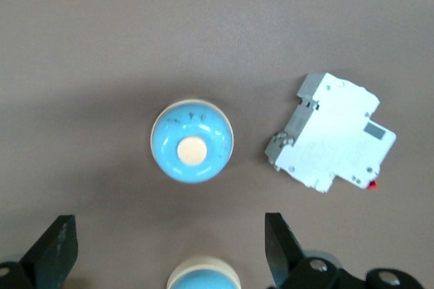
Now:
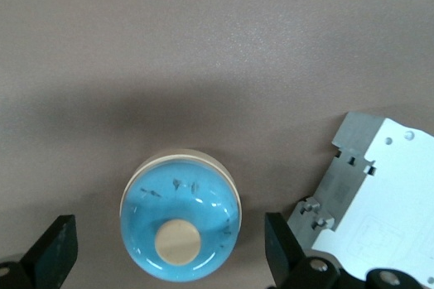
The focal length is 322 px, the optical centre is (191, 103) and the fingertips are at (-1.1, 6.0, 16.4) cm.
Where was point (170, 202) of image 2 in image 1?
[187, 126]
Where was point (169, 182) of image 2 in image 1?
[186, 114]
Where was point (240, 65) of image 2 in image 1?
[233, 40]
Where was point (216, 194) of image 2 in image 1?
[217, 123]
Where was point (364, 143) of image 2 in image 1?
[313, 90]
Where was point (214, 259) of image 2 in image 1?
[215, 164]
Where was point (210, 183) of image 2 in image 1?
[213, 116]
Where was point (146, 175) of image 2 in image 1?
[170, 111]
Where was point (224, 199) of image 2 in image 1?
[222, 127]
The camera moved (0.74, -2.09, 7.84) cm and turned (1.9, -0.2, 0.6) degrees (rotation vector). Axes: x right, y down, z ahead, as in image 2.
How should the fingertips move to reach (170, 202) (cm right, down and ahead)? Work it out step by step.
Same point in image 1: (187, 126)
Lens distortion: small
Corrected for the turn = (187, 126) rotated by (-1.9, 0.2, -0.6) degrees = (188, 137)
Disparity in y = 137 − 202 = -65 px
Pixels from centre = 137 − 103 = 34 px
Depth = (focal length × move down − pixels from centre × move ahead) ÷ disparity = (322 × (-2.09) − 34 × 7.84) ÷ (-65) = (-672.98 − 266.56) ÷ (-65) = -939.54 ÷ (-65) = 14.5 cm
Right of the camera = (x − centre x) × depth ÷ focal length = (170 − 191) × 14.5 ÷ 322 = -0.9 cm
Down from the camera = (y − centre y) × depth ÷ focal length = (202 − 103) × 14.5 ÷ 322 = 4.5 cm
Offset = (right, down, depth) − fingertips = (-0.9, 4.5, 14.5) − (-1.1, 6.0, 16.4) = (0.2, -1.5, -1.9) cm
Between the fingers? maybe
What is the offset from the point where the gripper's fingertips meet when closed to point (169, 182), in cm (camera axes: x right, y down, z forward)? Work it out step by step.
Same point in image 1: (186, 114)
Lens distortion: small
Corrected for the turn = (186, 114) rotated by (-1.9, 0.2, -0.6) degrees = (187, 125)
Disparity in y = 125 − 182 = -57 px
Pixels from centre = 125 − 103 = 22 px
Depth = (focal length × move down − pixels from centre × move ahead) ÷ disparity = (322 × (-2.09) − 22 × 7.84) ÷ (-57) = (-672.98 − 172.48) ÷ (-57) = -845.46 ÷ (-57) = 14.8 cm
Right of the camera = (x − centre x) × depth ÷ focal length = (169 − 191) × 14.8 ÷ 322 = -1.0 cm
Down from the camera = (y − centre y) × depth ÷ focal length = (182 − 103) × 14.8 ÷ 322 = 3.6 cm
Offset = (right, down, depth) − fingertips = (-1.0, 3.6, 14.8) − (-1.1, 6.0, 16.4) = (0.1, -2.4, -1.6) cm
Between the fingers? no
